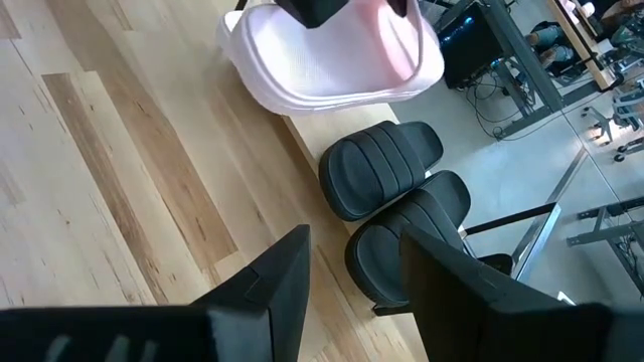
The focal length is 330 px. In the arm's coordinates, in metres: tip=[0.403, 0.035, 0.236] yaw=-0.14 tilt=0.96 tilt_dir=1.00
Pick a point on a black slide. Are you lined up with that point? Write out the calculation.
Black slide: at (376, 162)
Where the gripper would land if lowered vertically: (199, 308)
Error right in the picture ≈ 0.149 m
Error up in the picture ≈ 0.157 m
Picture right, in the arm's axes = (cos(yaw), sin(yaw)) = (cos(-0.14), sin(-0.14)) = (0.990, -0.140)
Picture up, in the arm's axes = (-sin(yaw), cos(yaw)) = (0.140, 0.990)
Move = error right · picture right + error up · picture up = 0.149 · (0.990, -0.140) + 0.157 · (0.140, 0.990) = (0.169, 0.135) m
New position = tip + move = (0.403, 0.035) + (0.169, 0.135) = (0.572, 0.170) m
Length of the move = √(0.169² + 0.135²) = 0.216 m
Lined up (within 0.02 m)? 0.216 ≥ 0.02, so no
